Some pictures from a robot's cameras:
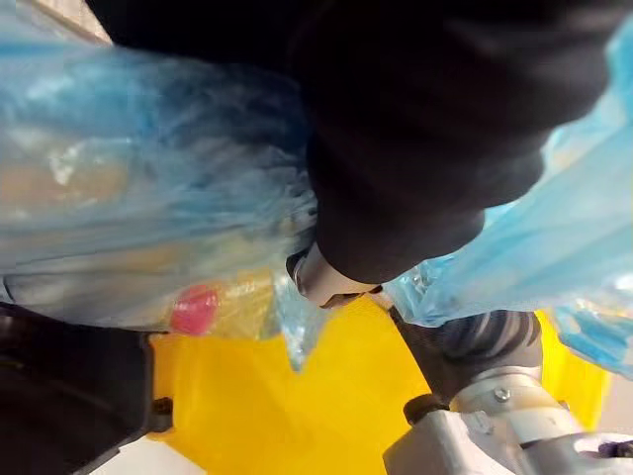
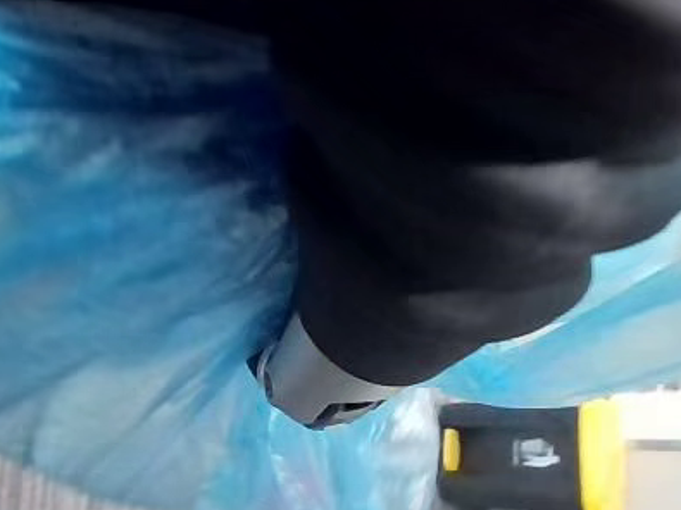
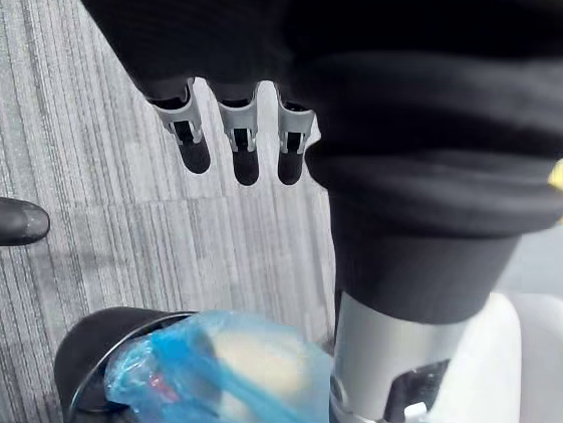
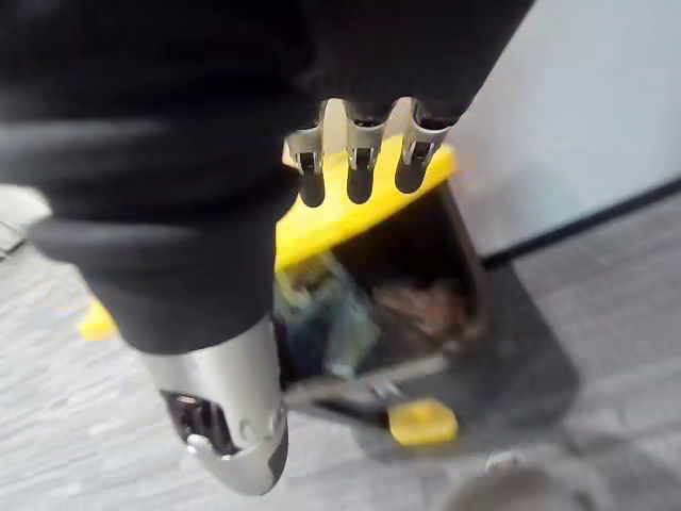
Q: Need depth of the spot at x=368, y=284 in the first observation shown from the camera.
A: 10.3 cm
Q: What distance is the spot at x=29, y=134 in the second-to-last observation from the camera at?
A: 49.4 cm
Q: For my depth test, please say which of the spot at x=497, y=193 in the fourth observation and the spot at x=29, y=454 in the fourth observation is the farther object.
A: the spot at x=29, y=454 in the fourth observation
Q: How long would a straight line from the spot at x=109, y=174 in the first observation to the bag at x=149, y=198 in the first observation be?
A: 1.6 cm
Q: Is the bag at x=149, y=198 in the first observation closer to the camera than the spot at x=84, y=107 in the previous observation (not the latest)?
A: yes
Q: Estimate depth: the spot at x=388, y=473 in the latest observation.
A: 60.0 cm
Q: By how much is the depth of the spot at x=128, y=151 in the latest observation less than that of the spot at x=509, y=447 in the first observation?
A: 4.9 cm
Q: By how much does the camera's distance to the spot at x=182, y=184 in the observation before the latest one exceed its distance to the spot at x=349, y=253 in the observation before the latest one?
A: 56.5 cm
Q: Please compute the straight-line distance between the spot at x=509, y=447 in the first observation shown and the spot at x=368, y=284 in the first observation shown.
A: 6.4 cm
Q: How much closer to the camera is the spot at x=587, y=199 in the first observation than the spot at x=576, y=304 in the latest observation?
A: 47.5 cm
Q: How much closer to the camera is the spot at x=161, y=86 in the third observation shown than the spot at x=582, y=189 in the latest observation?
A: 55.8 cm
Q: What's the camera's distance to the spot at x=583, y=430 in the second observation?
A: 136.7 cm
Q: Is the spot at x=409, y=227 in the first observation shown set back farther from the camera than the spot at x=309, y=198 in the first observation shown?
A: no
